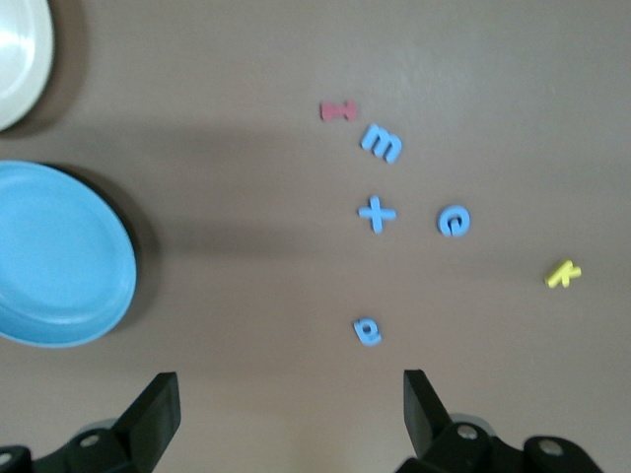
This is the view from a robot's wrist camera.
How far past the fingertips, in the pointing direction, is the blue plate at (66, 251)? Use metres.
approximately 0.238 m

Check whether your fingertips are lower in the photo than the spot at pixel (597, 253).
yes

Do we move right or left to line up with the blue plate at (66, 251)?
left

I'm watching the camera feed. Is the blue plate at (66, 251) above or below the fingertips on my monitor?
above

